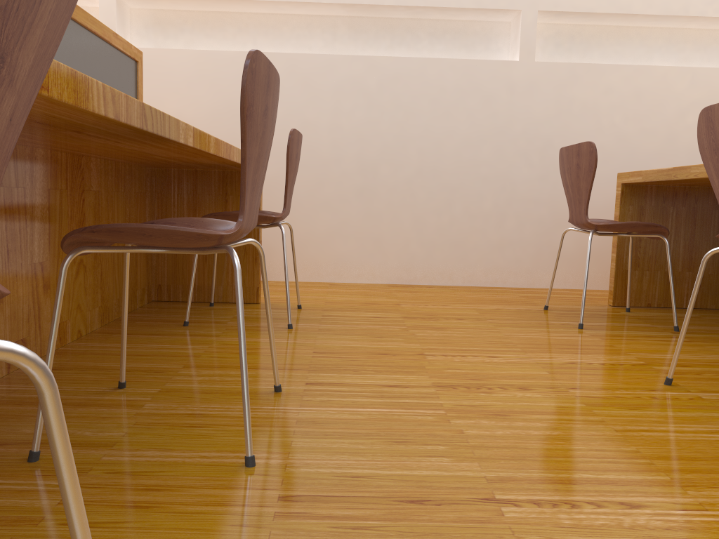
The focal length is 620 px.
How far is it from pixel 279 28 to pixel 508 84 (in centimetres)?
130

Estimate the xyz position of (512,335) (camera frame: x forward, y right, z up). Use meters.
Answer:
(2.14, 0.53, -0.23)

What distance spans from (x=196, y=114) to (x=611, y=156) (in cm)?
223

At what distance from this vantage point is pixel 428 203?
3.36 metres

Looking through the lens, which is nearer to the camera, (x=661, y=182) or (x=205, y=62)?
(x=661, y=182)

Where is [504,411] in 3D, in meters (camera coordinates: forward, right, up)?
(1.35, 0.31, -0.31)

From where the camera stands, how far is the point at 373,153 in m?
3.33

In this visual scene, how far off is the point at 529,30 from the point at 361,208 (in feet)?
4.19

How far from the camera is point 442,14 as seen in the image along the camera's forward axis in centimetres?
338

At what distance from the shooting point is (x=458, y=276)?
3.41m

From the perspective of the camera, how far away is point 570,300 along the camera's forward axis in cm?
300

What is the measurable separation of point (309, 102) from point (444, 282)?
1.21m

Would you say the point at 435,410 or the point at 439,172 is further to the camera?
the point at 439,172

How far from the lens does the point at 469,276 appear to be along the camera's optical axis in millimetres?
3410

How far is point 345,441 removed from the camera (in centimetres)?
115

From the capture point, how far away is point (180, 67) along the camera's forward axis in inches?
129

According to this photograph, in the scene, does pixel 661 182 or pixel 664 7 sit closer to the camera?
pixel 661 182

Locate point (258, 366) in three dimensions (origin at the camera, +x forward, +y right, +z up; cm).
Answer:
(165, -27, -26)

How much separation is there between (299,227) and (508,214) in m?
1.13

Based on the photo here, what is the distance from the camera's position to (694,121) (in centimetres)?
334

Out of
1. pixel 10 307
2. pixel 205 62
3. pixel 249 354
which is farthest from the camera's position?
pixel 205 62

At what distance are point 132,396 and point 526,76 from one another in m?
2.71

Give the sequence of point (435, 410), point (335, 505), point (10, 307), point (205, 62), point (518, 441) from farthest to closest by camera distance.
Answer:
point (205, 62)
point (10, 307)
point (435, 410)
point (518, 441)
point (335, 505)
